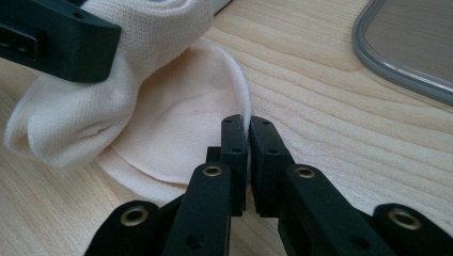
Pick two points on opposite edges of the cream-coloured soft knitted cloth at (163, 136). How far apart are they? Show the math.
Actual size ≈ 7.9 cm
Endpoints: (120, 180), (236, 64)
Apparent size = √((236 − 120)² + (180 − 64)²) = 164 px
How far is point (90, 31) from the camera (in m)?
0.071
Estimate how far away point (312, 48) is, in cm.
14.7
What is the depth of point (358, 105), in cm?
12.3
